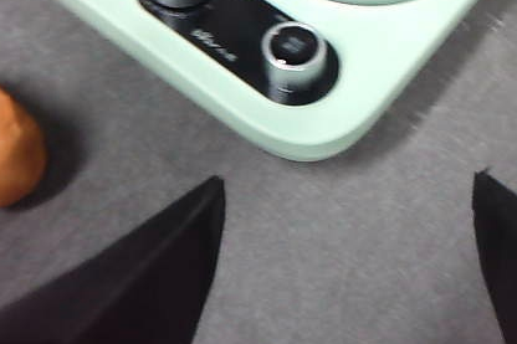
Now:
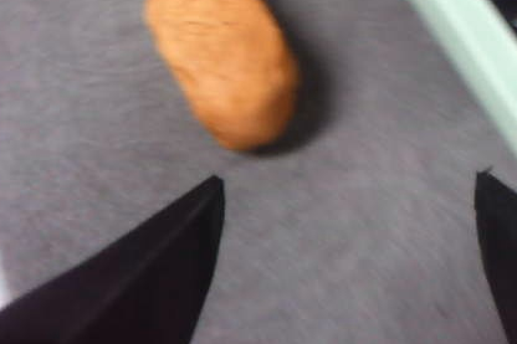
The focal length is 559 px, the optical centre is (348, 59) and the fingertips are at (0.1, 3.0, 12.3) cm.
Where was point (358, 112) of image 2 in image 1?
[105, 145]
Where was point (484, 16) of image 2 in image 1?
[167, 37]
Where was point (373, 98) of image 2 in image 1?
[115, 131]
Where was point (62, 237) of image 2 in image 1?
out of view
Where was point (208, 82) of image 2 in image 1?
out of view
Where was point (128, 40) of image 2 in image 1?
out of view
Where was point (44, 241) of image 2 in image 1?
out of view
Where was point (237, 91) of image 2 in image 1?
out of view
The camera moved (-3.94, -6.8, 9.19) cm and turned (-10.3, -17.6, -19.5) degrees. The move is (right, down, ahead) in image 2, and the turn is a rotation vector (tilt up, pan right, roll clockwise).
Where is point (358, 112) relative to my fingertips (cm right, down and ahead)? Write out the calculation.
In image 1: (105, 145)
Lens distortion: small
With the camera's turn undone = (105, 145) rotated by (10.3, 17.6, 19.5) degrees = (291, -9)
Shift in y = -9 - 112 = -121 px
Pixels from centre = -9 - 59 = -68 px
Depth = (focal length · move down - pixels from centre · move ahead) / shift = (559 · (-6.8) - (-68) · 9.19) / (-121) = (-3801.2 - (-624.92)) / (-121) = -3176.28 / (-121) = 26.3 cm
Right of the camera = (x - centre x) · depth / focal length = (358 - 348) · 26.3 / 559 = 0.5 cm
Down from the camera = (y - centre y) · depth / focal length = (112 - 59) · 26.3 / 559 = 2.5 cm
From the fingertips = (right, down, depth) - fingertips = (0.5, 2.5, 26.3) - (0.1, 3.0, 12.3) = (0.4, -0.5, 14.0) cm
Between the fingers? no
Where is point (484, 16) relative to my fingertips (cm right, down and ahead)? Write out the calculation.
In image 1: (167, 37)
Lens distortion: small
With the camera's turn undone = (167, 37) rotated by (10.3, 17.6, 19.5) degrees = (373, -91)
Shift in x = 373 - 484 = -111 px
Pixels from centre = 373 - 348 = 25 px
Depth = (focal length · move right - pixels from centre · move ahead) / shift = (559 · (-3.94) - 25 · 9.19) / (-111) = (-2202.46 - 229.75) / (-111) = -2432.21 / (-111) = 21.9 cm
Right of the camera = (x - centre x) · depth / focal length = (484 - 348) · 21.9 / 559 = 5.3 cm
Down from the camera = (y - centre y) · depth / focal length = (16 - 59) · 21.9 / 559 = -1.7 cm
From the fingertips = (right, down, depth) - fingertips = (5.3, -1.7, 21.9) - (0.1, 3.0, 12.3) = (5.2, -4.7, 9.6) cm
Between the fingers? no
